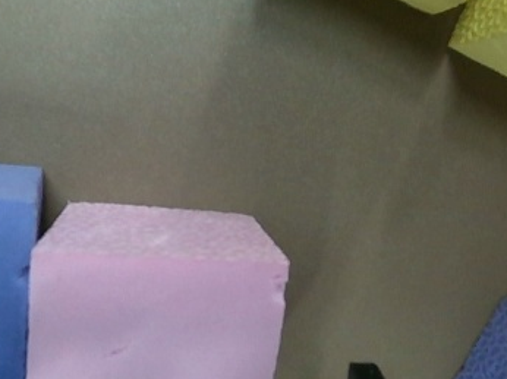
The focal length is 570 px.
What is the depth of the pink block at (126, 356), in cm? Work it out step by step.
Real size ≈ 5.7 cm
Endpoints: (28, 352), (276, 364)
Apparent size = √((276 − 28)² + (364 − 352)²) = 248 px
Depth = focal length × real size ÷ apparent size = 570 × 5.7 ÷ 248 = 13.1 cm
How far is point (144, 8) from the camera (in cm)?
18.0
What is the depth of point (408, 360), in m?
0.20
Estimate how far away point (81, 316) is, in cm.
12.9
